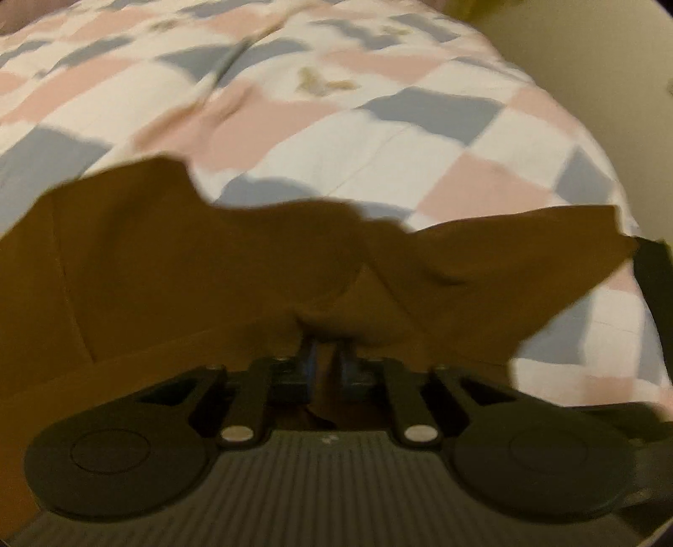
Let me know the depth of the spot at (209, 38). About 29.8 centimeters.
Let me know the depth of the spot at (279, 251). About 17.7 centimeters.
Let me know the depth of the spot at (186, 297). About 14.7 centimeters.
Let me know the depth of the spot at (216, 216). About 17.7 centimeters.
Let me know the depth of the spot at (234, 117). About 24.5 centimeters.
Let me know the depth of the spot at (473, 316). About 19.1 centimeters.
